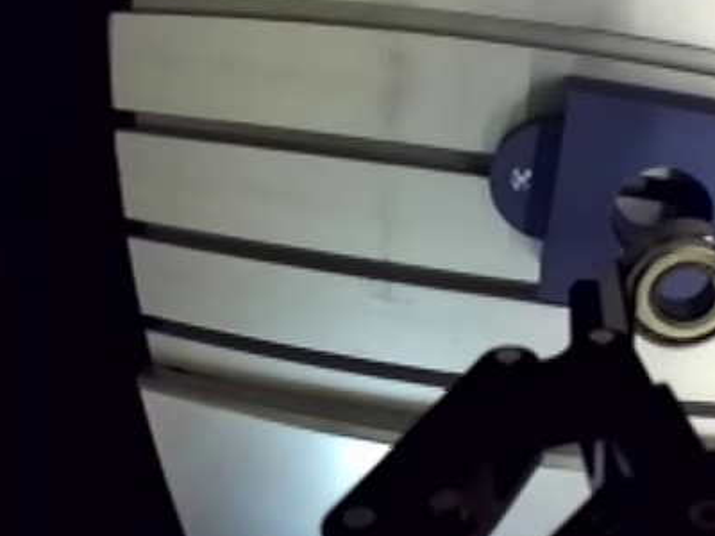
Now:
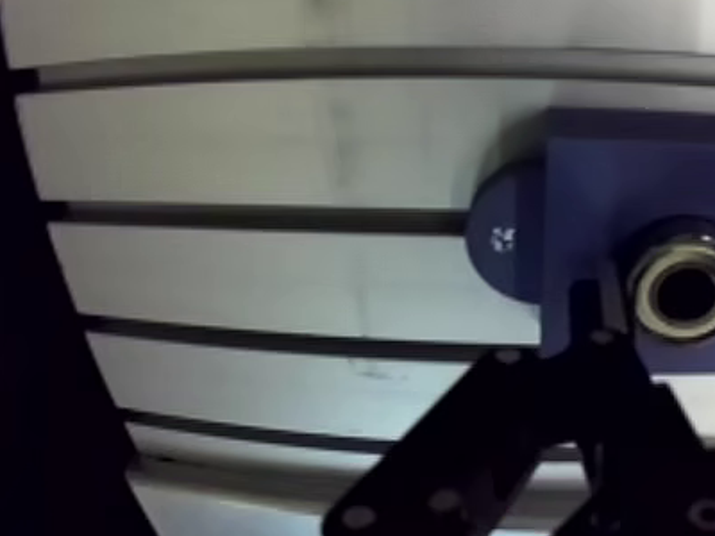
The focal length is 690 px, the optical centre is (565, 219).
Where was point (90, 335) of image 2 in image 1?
[131, 240]
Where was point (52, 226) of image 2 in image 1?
[119, 133]
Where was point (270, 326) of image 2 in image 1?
[303, 243]
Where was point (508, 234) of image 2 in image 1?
[525, 176]
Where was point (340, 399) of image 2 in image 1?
[353, 319]
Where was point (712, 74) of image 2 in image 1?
[704, 65]
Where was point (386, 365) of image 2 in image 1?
[401, 289]
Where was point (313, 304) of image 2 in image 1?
[345, 226]
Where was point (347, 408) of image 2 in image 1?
[358, 328]
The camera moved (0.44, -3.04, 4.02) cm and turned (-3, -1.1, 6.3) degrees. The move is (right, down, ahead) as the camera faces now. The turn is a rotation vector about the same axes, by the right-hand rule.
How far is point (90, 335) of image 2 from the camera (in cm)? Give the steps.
In image 1: (131, 240)
Lens distortion: too large to triangulate
Depth ≈ 22.6 cm
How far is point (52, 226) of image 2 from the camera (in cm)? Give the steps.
In image 1: (119, 133)
Lens distortion: too large to triangulate
Depth ≈ 20.2 cm
